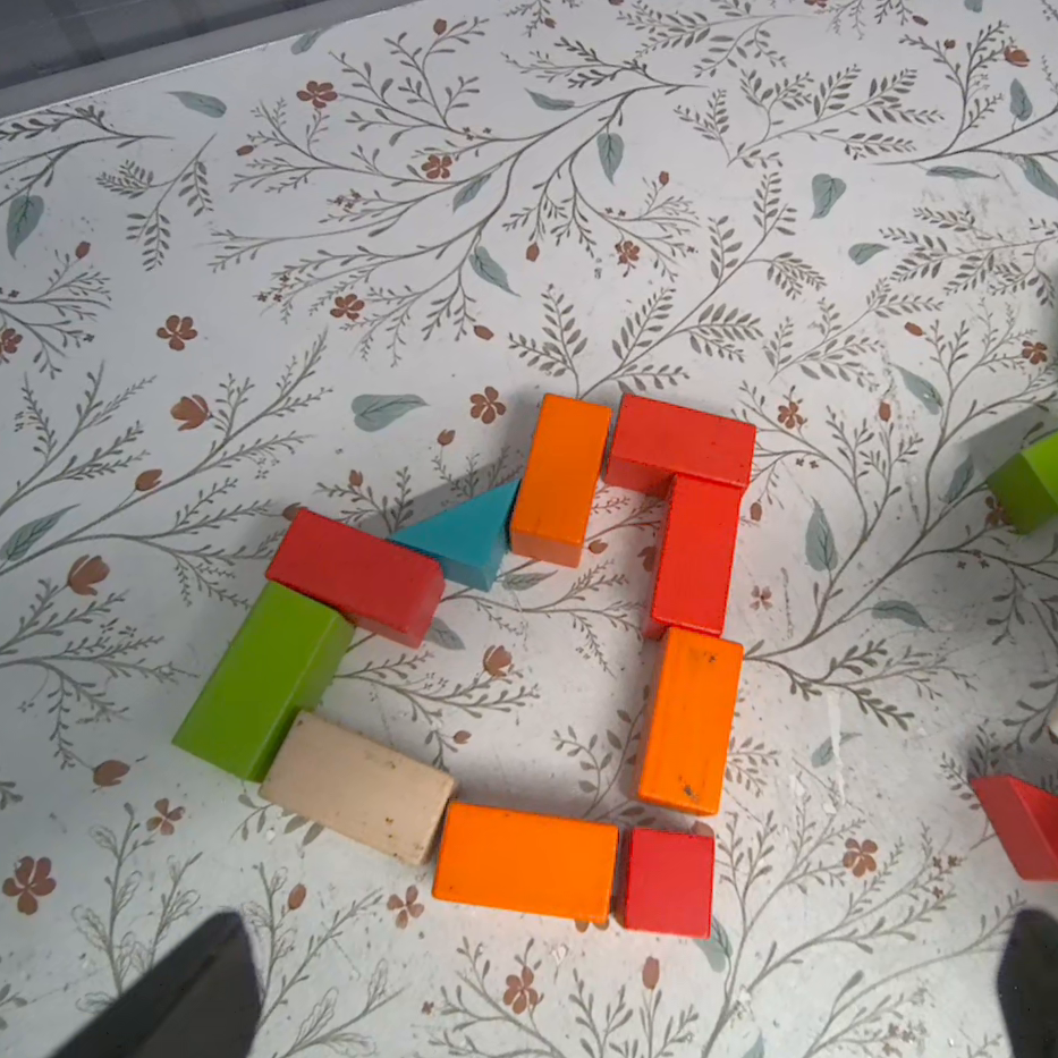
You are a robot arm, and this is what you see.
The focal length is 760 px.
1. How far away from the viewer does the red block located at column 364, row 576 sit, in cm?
28.6 centimeters
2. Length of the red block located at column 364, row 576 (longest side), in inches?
2.4 inches
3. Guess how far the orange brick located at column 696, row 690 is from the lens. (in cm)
28.2 centimeters
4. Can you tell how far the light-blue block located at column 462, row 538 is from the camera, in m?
0.294 meters
